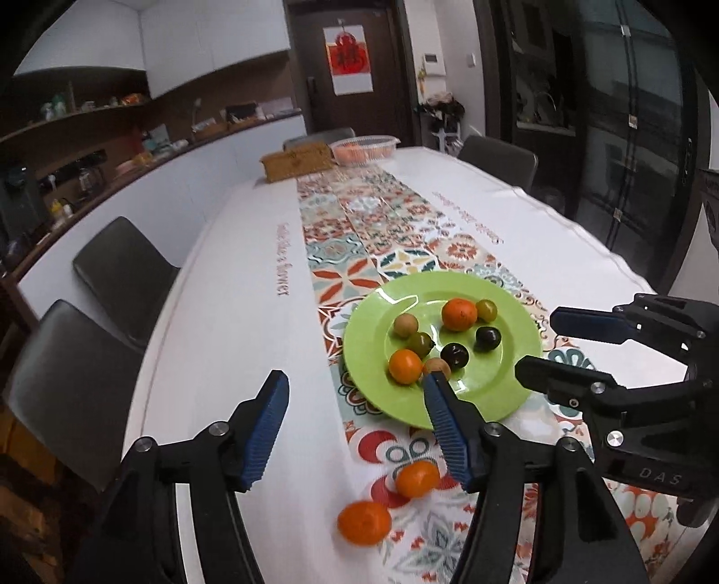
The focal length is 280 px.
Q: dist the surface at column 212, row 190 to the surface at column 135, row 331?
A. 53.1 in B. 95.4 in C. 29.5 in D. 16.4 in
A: A
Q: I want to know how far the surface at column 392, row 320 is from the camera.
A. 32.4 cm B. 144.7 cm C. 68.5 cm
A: A
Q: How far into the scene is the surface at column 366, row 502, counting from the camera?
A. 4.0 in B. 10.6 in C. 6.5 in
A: C
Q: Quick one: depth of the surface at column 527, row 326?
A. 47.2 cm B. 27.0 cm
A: B
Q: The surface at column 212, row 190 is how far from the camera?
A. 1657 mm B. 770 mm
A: A
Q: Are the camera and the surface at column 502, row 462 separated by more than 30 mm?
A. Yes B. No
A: A
